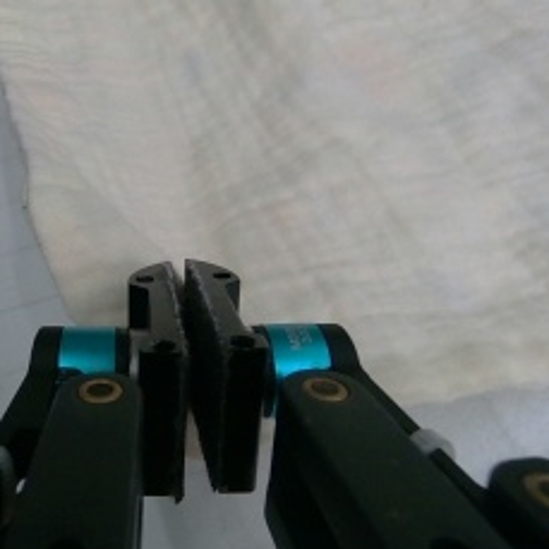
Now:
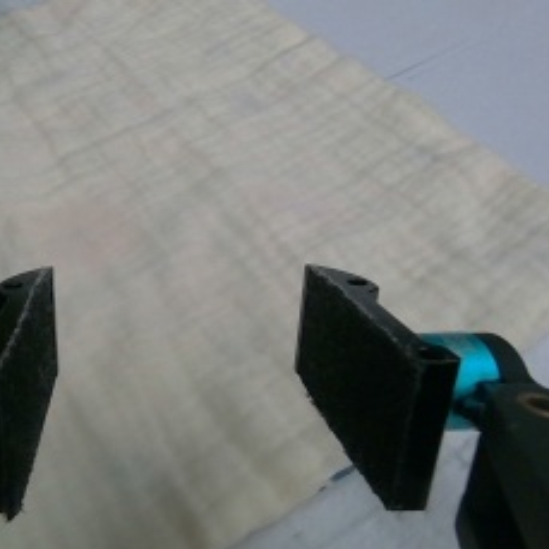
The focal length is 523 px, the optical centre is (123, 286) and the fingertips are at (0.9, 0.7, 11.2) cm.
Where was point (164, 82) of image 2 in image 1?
out of view
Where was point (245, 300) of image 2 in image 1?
out of view
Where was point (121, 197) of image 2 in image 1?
[402, 47]
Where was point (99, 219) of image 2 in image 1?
[379, 64]
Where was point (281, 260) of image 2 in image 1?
out of view
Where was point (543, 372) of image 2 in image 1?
out of view
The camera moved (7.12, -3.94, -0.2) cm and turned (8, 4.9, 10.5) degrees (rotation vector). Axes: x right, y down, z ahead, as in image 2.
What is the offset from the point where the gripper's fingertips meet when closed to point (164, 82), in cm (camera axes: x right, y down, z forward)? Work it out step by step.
In image 1: out of view, so can't triangulate
Depth by eye ~ 25.2 cm
Right of the camera = (x - centre x) * depth / focal length = (164 - 123) * 25.2 / 523 = 2.0 cm
Down from the camera = (y - centre y) * depth / focal length = (82 - 286) * 25.2 / 523 = -9.8 cm
Offset = (right, down, depth) - fingertips = (2.0, -9.8, 25.2) - (0.9, 0.7, 11.2) = (1.1, -10.5, 14.0) cm
Would closing now pinch that exact spot? no
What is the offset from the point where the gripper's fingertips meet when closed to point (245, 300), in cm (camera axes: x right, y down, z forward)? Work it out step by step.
In image 1: out of view, so can't triangulate
Depth by eye ~ 17.3 cm
Right of the camera = (x - centre x) * depth / focal length = (245 - 123) * 17.3 / 523 = 4.0 cm
Down from the camera = (y - centre y) * depth / focal length = (300 - 286) * 17.3 / 523 = 0.5 cm
Offset = (right, down, depth) - fingertips = (4.0, 0.5, 17.3) - (0.9, 0.7, 11.2) = (3.1, -0.2, 6.1) cm
Would closing now pinch that exact spot? no
